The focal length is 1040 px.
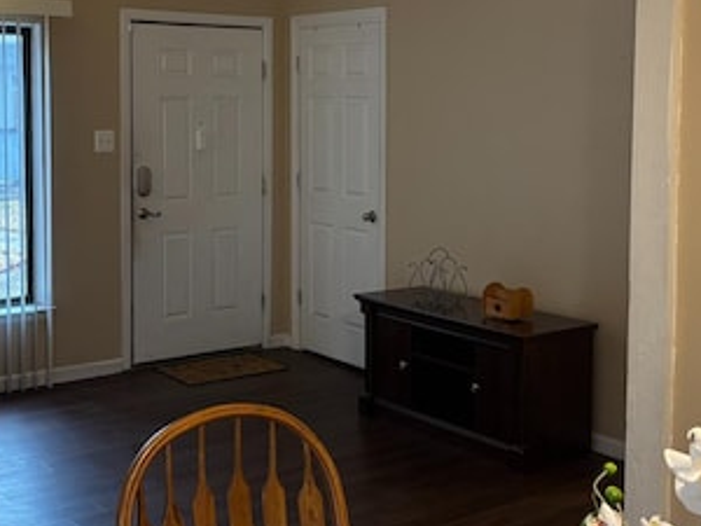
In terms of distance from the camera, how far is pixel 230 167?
6.03 meters

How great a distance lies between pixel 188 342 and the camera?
601cm

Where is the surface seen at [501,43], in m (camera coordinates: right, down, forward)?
(0.70, -1.03, 4.81)

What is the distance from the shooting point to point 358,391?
546cm

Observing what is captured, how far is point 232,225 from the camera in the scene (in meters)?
6.10

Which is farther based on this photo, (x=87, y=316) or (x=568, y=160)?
(x=87, y=316)

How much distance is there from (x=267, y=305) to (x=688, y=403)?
12.4 feet

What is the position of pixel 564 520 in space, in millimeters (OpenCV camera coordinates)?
(770, 921, 3887)

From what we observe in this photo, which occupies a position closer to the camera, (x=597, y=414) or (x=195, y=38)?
(x=597, y=414)

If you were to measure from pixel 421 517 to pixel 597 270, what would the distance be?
53.4 inches

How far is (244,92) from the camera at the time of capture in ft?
19.7

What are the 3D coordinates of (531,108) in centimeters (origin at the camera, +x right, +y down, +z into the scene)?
(82, -70, 471)

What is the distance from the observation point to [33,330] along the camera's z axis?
5368 millimetres

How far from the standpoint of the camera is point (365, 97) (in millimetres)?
5606

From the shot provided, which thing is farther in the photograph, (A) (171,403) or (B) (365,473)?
(A) (171,403)

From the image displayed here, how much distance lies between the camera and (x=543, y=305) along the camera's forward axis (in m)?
4.77

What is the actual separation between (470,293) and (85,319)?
207 centimetres

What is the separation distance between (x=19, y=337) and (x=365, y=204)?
1.94 metres

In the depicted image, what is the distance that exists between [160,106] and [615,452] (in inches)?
117

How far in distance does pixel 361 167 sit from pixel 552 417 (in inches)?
74.0

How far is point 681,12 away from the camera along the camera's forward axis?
2.65 m
